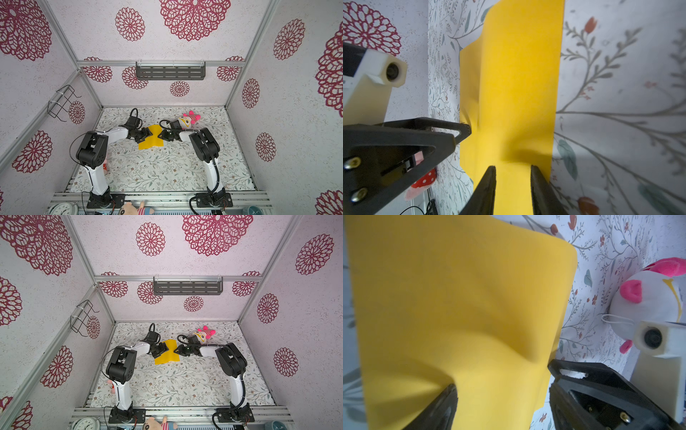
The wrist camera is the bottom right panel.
1. Based on this photo, what's the distance between the surface at (506,418) and the sheet at (454,298)?
5.4 in
2. Which is at less depth: the surface at (506,418) or the sheet at (454,298)?
The sheet at (454,298)
3. is the surface at (451,351) closer than 7 in to the camera
Return a boolean.
True
4. Give an estimate of the distance between the surface at (508,230) and the surface at (577,403).
4.6 in
